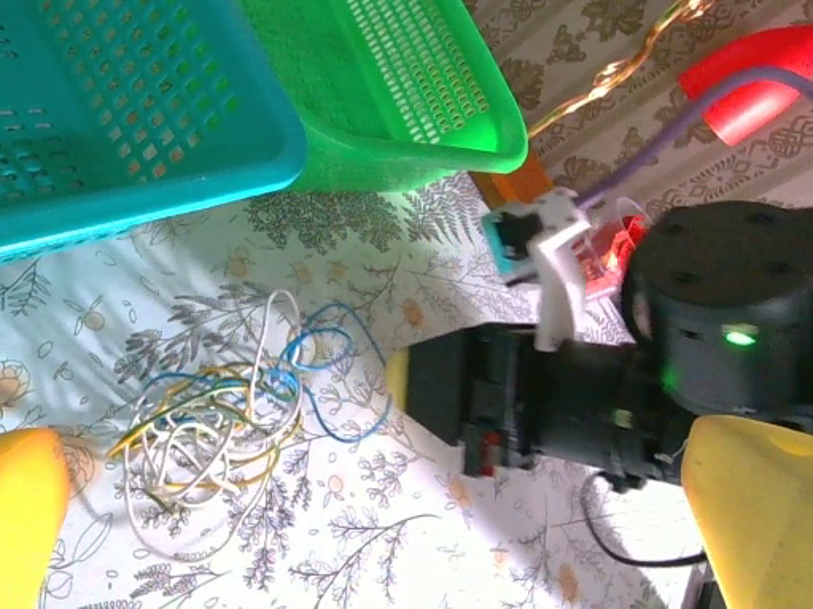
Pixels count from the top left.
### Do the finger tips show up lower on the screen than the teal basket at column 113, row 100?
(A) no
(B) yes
(B)

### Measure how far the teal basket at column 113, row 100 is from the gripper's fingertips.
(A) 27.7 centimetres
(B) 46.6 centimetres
(A)

